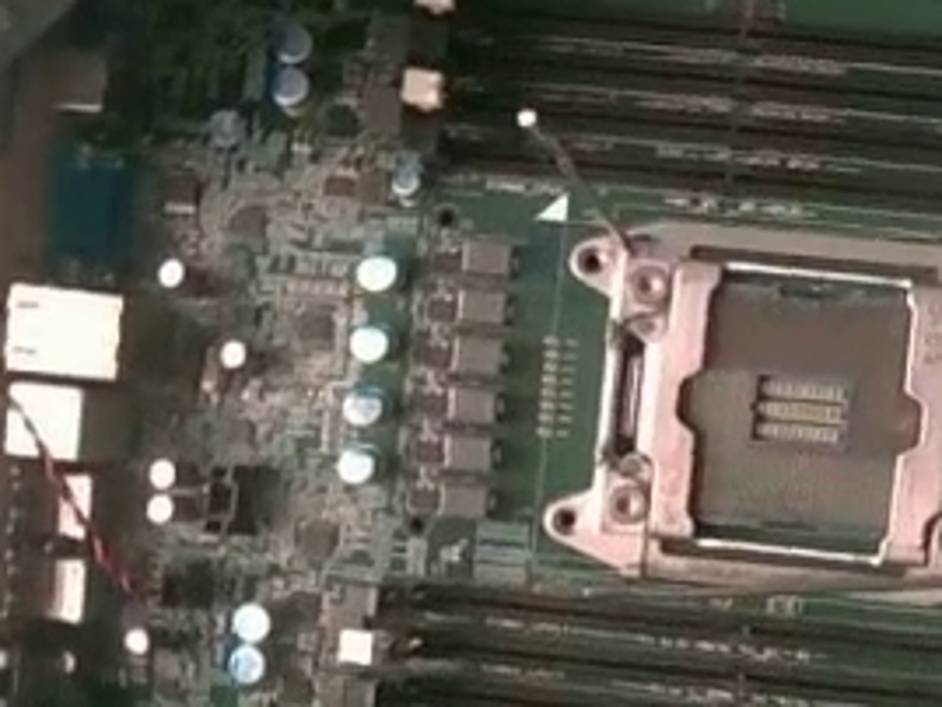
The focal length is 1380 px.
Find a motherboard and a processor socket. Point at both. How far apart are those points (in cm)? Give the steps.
Motherboard: at (719, 446), depth ~ 29.4 cm
Processor socket: at (807, 383), depth ~ 29.3 cm
Gap in the image plane ~ 2.3 cm
Depth gap = 29.4 - 29.3 = 0.1 cm
Distance = sqrt(gap in the image plane**2 + depth gap**2) = sqrt(2.3**2 + 0.1**2) = 2.3 cm
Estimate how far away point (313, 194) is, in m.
0.300
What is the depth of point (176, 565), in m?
0.303
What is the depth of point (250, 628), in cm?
29.6
